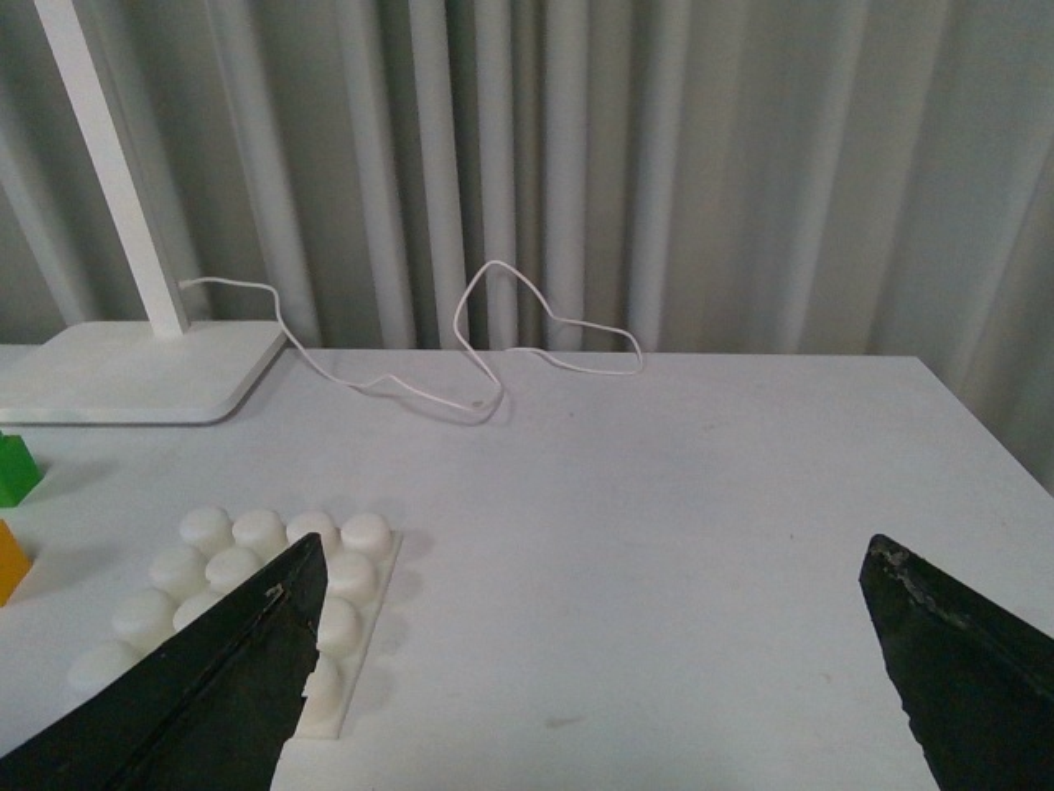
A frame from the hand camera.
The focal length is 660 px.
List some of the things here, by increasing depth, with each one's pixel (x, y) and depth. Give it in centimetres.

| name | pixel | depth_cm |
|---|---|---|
| white egg tray | [216, 552] | 35.6 |
| orange block | [13, 564] | 35.8 |
| green block | [20, 473] | 42.3 |
| white desk lamp | [167, 368] | 54.3 |

